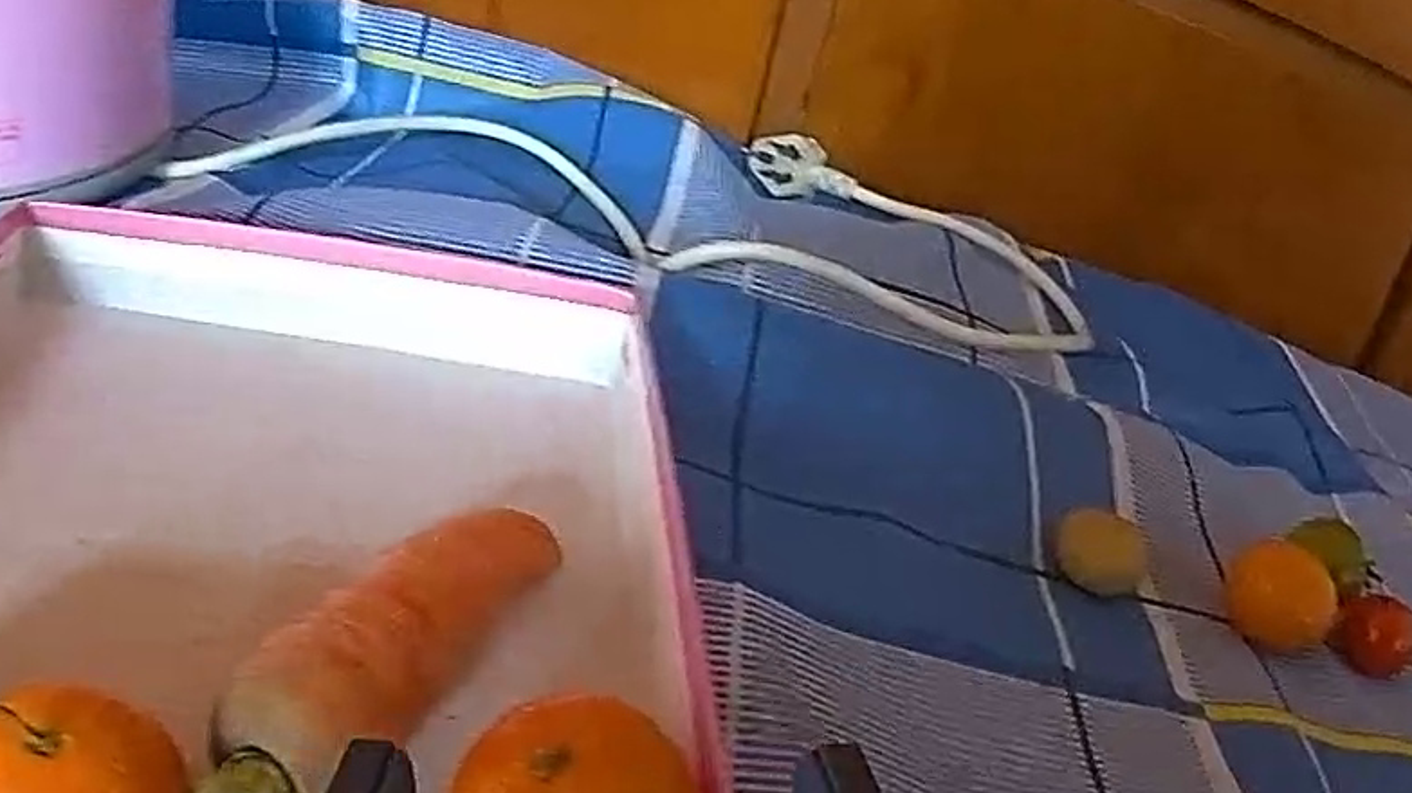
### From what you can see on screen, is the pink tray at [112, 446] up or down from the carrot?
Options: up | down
up

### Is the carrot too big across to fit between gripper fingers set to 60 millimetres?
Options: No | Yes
No

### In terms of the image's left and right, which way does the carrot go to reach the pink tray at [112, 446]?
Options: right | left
left

